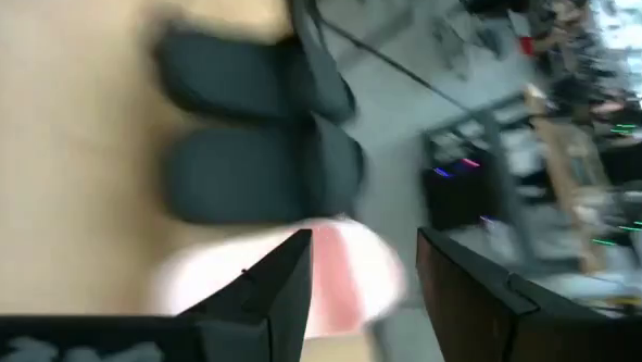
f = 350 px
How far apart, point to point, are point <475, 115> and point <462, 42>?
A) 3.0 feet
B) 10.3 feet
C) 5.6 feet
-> C
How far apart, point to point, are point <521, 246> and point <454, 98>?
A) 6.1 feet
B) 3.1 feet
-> A
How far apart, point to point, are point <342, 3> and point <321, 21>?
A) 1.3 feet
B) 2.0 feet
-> A
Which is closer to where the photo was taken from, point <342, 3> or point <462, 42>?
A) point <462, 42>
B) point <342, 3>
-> B
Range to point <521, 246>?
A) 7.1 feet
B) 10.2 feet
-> A
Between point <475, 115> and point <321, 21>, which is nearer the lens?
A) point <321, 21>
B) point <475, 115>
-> A
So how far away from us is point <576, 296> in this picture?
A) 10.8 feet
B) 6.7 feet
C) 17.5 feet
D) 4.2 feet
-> B
